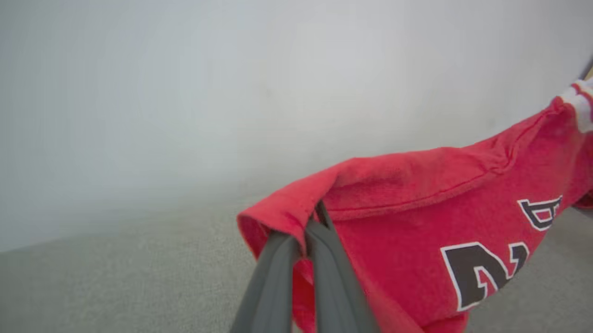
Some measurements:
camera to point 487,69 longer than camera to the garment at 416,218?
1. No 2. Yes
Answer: 2
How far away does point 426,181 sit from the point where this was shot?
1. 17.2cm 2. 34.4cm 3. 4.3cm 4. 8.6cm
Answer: 1
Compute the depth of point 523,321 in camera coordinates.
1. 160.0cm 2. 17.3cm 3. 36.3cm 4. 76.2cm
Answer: 2
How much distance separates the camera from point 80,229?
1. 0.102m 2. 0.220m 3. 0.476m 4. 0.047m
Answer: 3
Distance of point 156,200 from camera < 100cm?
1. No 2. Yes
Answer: 2
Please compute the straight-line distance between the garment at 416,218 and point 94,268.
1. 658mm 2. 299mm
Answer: 2
